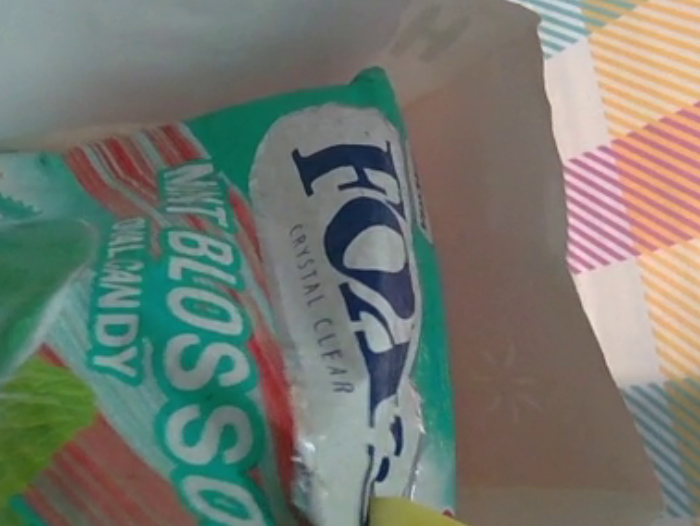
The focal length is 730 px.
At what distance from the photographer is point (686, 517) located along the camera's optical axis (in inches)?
18.62

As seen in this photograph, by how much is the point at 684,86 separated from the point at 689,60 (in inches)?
0.68

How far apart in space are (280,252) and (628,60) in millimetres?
501

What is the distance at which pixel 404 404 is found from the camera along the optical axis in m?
0.10

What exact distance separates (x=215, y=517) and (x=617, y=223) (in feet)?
1.67

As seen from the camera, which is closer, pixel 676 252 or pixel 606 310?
pixel 676 252

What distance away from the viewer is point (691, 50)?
492 mm

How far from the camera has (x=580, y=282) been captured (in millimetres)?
548

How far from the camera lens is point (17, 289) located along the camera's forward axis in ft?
0.25

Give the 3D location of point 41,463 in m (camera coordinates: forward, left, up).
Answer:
(0.065, 0.028, -0.018)

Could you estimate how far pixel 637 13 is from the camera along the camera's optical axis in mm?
526

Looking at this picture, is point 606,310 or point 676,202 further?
point 606,310

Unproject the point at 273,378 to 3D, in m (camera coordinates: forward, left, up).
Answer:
(0.077, 0.008, -0.012)

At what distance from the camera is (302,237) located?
0.10 m

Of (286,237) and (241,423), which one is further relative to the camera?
(286,237)

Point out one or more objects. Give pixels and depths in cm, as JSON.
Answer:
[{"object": "teal mint snack pouch", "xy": [115, 375], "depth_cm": 7.3}]

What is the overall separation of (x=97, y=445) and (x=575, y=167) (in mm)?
536

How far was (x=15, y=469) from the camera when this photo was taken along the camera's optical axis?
65 mm
